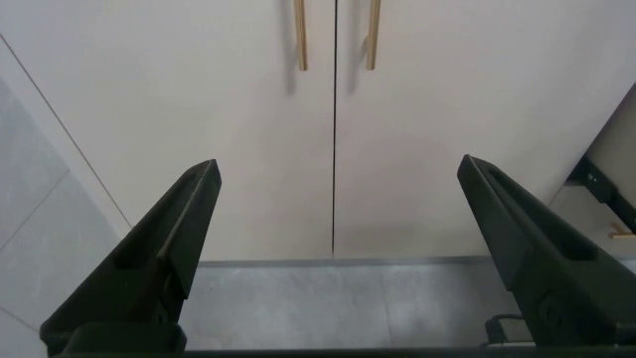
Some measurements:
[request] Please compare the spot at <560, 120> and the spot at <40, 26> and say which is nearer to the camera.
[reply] the spot at <40, 26>
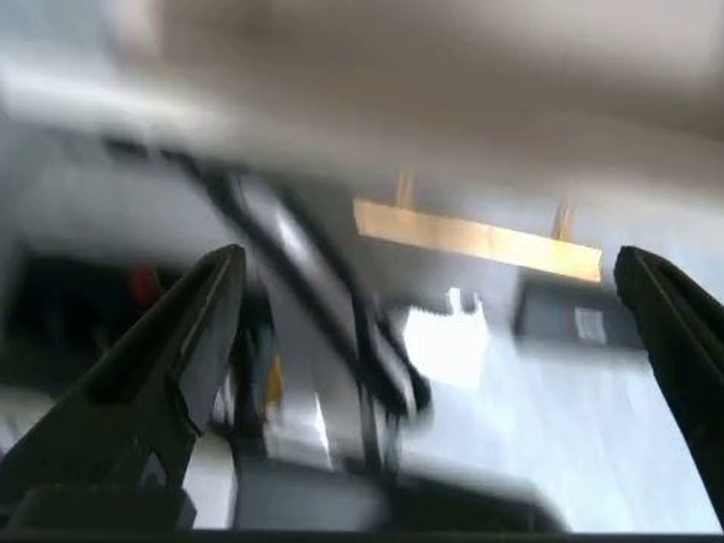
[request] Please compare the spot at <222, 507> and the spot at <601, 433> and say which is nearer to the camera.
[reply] the spot at <222, 507>
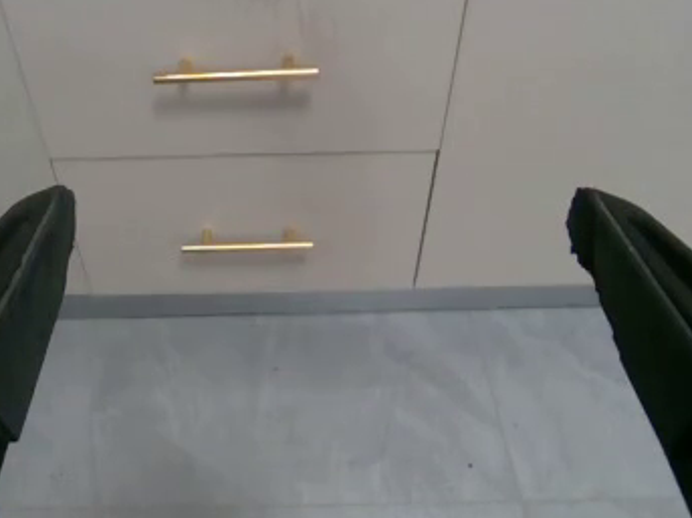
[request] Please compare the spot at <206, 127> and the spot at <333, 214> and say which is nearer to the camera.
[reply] the spot at <206, 127>
